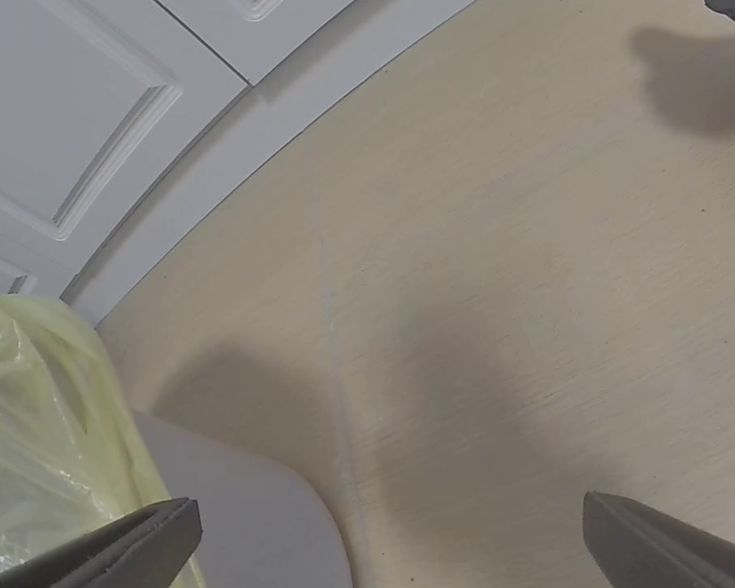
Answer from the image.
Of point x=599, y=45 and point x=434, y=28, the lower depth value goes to point x=599, y=45.
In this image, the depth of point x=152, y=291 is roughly 57cm.
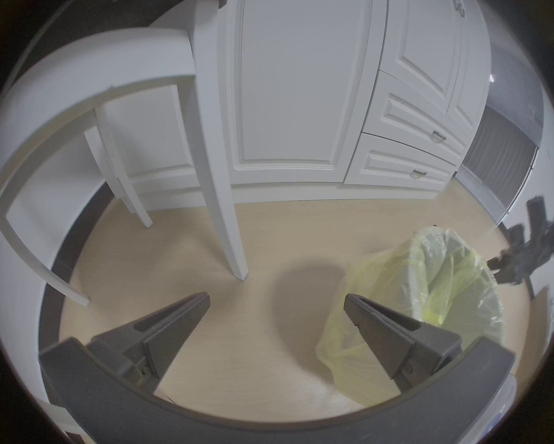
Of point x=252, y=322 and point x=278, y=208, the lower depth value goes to point x=252, y=322.
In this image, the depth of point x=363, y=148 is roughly 39cm.
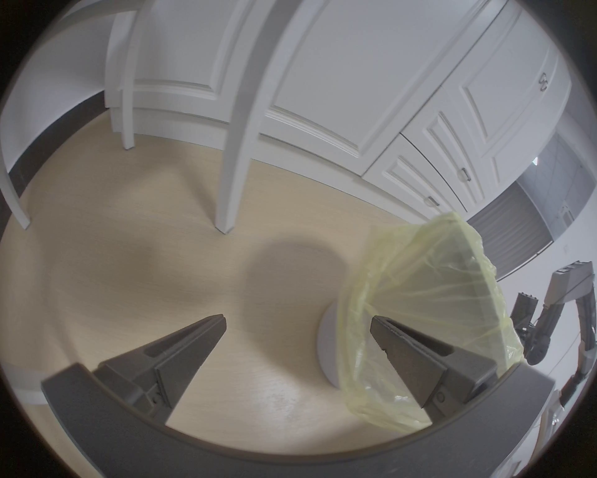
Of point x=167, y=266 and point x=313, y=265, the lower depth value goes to point x=167, y=266.
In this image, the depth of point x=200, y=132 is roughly 33cm.
